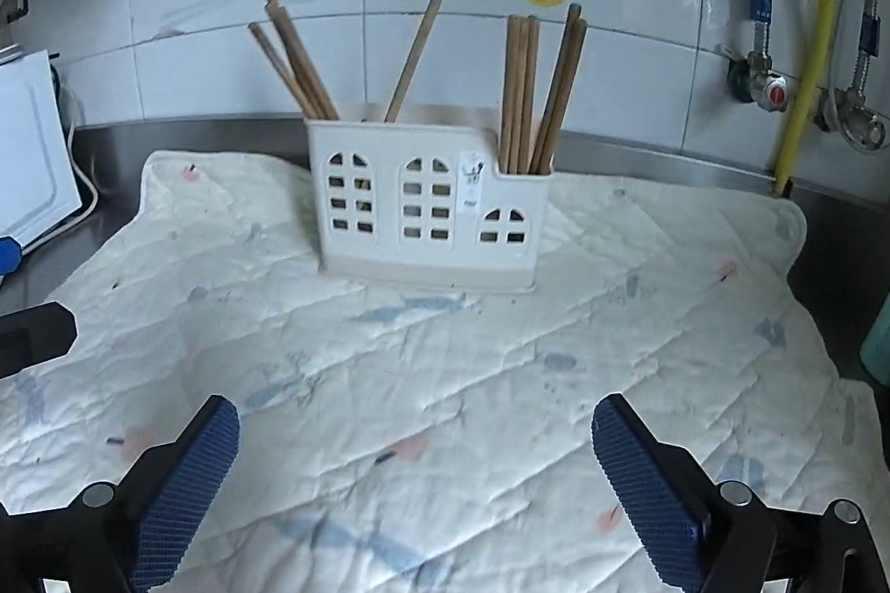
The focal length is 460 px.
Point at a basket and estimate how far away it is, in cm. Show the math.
Pixel: (411, 198)
Edges: (316, 195), (547, 199)
Apparent size = √((547 − 316)² + (199 − 195)²) = 231 px
True size ≈ 18.3 cm
Depth = focal length × true size ÷ apparent size = 460 × 18.3 ÷ 231 = 36.4 cm
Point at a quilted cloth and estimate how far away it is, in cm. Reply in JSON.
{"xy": [415, 549], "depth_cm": 20.0}
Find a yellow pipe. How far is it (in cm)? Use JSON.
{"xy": [781, 161], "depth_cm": 35.1}
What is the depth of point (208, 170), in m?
0.495
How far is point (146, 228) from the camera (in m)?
0.488
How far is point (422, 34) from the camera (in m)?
0.273
